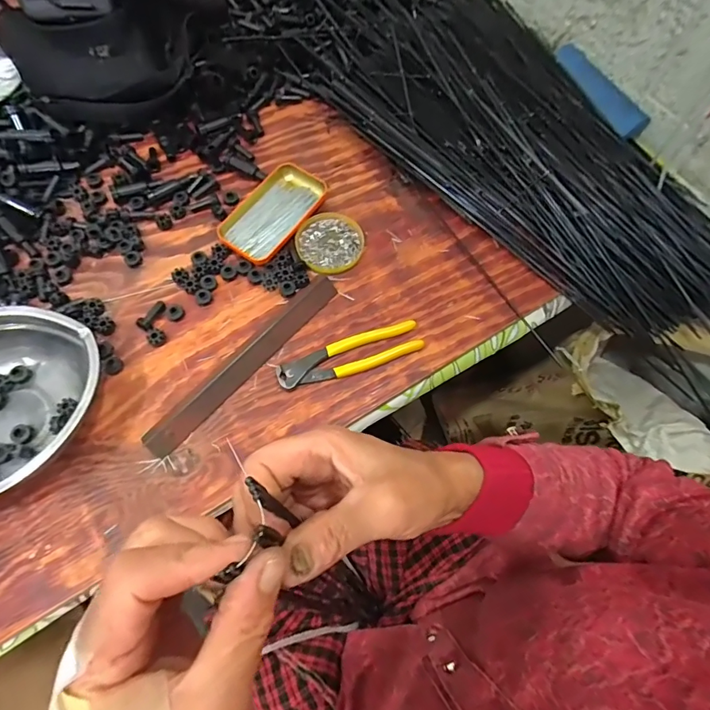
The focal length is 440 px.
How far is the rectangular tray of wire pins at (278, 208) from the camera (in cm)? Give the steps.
Edge pixels: (310, 173), (235, 253)
Actual size parallel to the image plane: about 13.6 cm
Size in pixels = sqrt((310 - 235)^2 + (253 - 173)^2) = 110 px
Depth = focal length * actual size / size in pixels = 440 * 13.6 / 110 = 54.4 cm
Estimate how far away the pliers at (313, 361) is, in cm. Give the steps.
Edge pixels: (276, 375), (415, 328)
Actual size parallel to the image plane: about 16.3 cm
Size in pixels = sqrt((415 - 276)^2 + (375 - 328)^2) = 147 px
Depth = focal length * actual size / size in pixels = 440 * 16.3 / 147 = 48.8 cm
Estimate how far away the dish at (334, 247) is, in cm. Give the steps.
Edge pixels: (294, 242), (365, 242)
Actual size parallel to the image plane: about 8.8 cm
Size in pixels = 365 - 294 = 71 px
Depth = focal length * actual size / size in pixels = 440 * 8.8 / 71 = 54.5 cm
